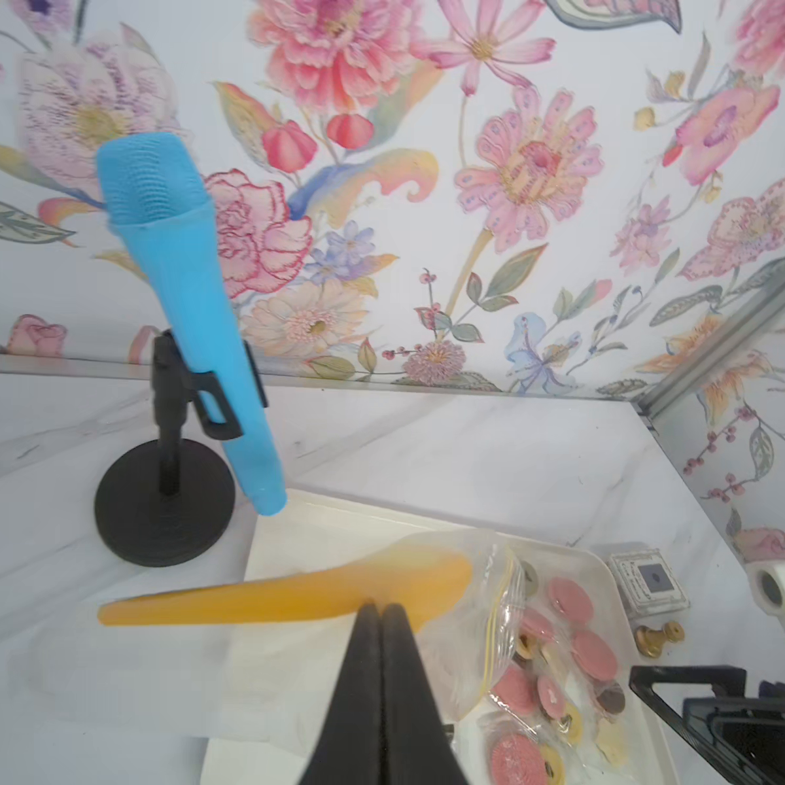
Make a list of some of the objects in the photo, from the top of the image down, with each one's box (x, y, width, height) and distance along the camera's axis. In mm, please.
- blue microphone: [97, 133, 190, 382]; 197 mm
- black microphone stand: [94, 330, 148, 237]; 377 mm
- white tray: [200, 490, 478, 295]; 414 mm
- pink round disc: [548, 577, 46, 48]; 458 mm
- pink round disc: [520, 608, 35, 33]; 417 mm
- small brass object: [635, 621, 50, 38]; 460 mm
- pink round disc: [492, 665, 44, 50]; 379 mm
- pink round disc: [536, 676, 31, 44]; 377 mm

